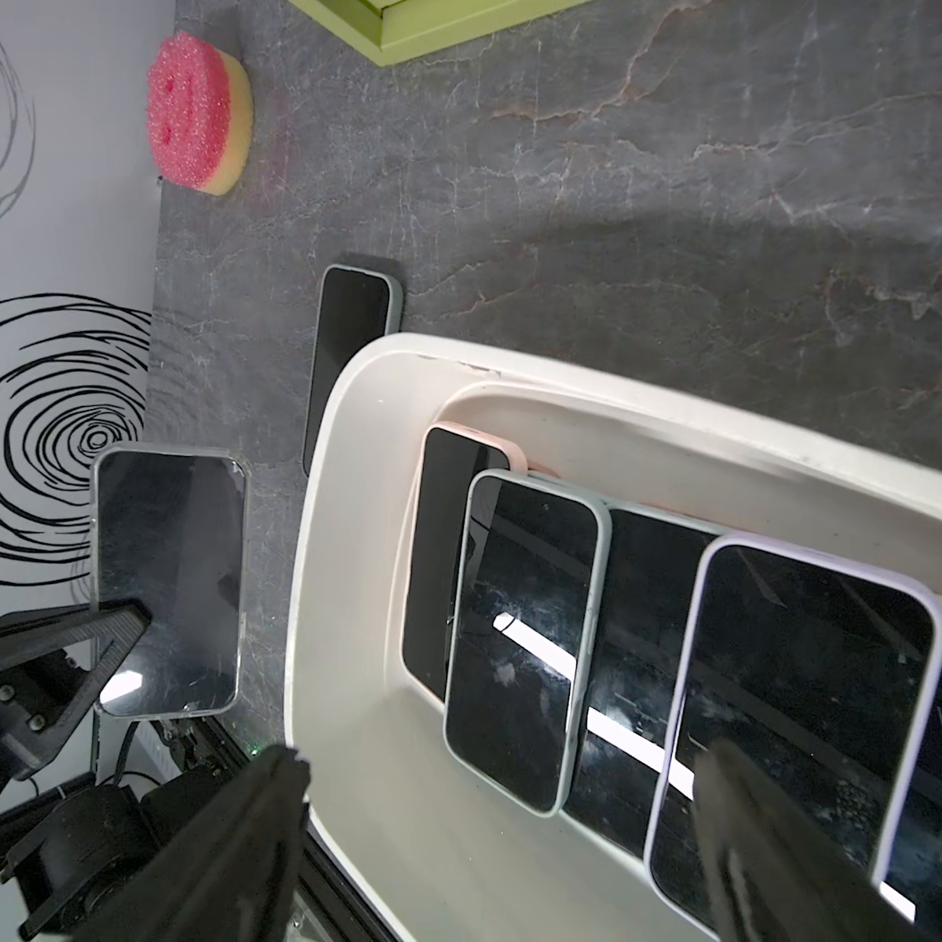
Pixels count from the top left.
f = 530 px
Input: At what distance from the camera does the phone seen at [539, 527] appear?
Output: 240 mm
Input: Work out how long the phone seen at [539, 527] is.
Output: 149 mm
